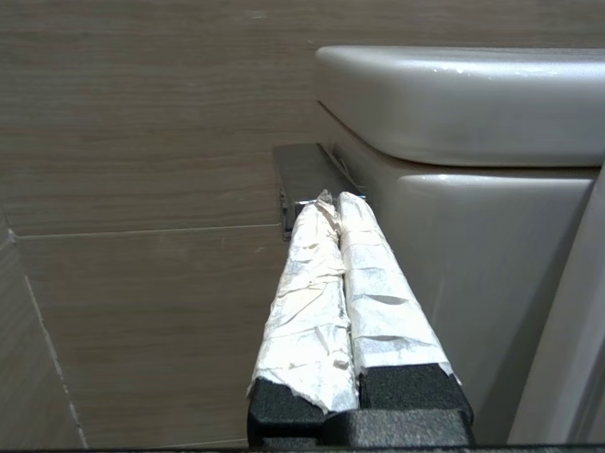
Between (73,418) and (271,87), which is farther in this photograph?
(73,418)

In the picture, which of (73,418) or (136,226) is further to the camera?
(73,418)

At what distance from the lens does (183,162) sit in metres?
0.375

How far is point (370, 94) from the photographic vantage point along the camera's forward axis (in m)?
0.144

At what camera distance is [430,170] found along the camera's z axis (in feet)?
0.433

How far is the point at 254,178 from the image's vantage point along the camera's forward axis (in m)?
0.390

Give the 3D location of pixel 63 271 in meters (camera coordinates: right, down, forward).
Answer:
(-0.242, 0.046, 0.404)

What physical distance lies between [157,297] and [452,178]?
14.77 inches

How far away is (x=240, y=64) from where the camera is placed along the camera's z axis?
347 mm

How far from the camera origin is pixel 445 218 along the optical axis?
5.20 inches

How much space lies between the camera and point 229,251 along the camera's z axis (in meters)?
0.418

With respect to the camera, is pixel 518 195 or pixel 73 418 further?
pixel 73 418

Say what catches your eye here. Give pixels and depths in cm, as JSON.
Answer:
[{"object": "tank", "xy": [483, 239], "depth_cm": 13.2}]

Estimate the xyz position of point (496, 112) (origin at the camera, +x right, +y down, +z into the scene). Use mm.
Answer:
(56, -33, 119)

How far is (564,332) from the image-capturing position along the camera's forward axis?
0.111 metres

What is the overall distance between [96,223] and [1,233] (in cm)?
8.1

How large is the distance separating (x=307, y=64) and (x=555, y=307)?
29.5 cm
